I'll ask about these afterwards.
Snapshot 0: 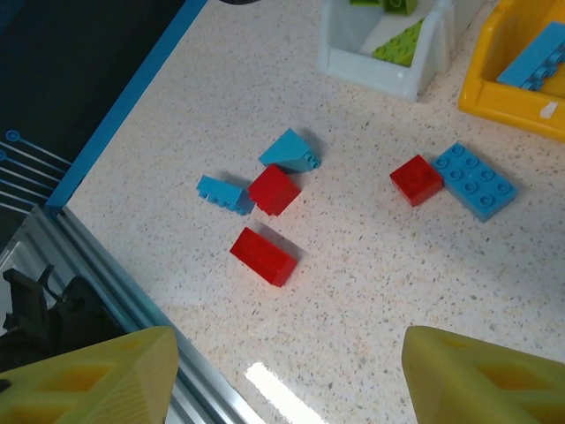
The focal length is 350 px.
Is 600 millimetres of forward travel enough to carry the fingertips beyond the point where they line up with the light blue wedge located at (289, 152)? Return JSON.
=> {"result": true}
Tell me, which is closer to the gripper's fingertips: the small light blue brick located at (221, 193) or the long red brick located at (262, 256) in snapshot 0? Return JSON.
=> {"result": "long red brick"}
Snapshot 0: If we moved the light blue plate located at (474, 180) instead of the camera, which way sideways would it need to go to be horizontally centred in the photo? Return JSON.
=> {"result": "left"}
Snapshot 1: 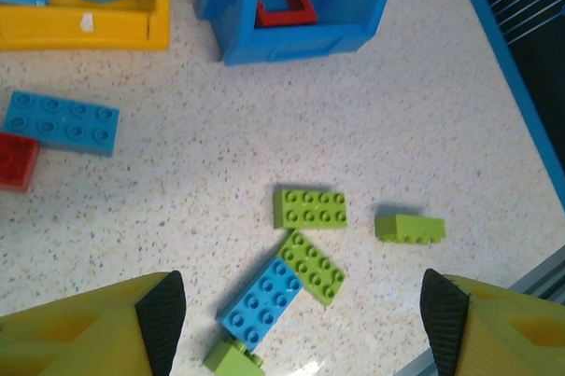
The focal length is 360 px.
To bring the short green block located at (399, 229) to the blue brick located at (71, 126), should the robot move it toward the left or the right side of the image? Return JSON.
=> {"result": "left"}
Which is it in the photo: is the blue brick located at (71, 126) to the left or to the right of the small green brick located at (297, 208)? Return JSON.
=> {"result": "left"}
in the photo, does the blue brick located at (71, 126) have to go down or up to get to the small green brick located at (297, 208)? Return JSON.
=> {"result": "down"}
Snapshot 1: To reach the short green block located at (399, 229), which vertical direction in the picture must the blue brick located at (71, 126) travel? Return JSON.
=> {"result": "down"}
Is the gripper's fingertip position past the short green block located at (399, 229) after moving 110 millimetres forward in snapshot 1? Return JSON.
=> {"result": false}
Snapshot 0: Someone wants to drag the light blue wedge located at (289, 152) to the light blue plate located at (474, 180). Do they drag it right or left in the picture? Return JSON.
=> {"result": "right"}
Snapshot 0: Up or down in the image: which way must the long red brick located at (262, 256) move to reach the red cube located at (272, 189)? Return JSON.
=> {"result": "up"}
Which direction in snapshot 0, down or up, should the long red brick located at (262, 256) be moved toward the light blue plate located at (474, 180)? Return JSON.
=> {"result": "up"}
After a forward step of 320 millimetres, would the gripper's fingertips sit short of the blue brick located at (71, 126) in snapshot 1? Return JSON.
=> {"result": false}
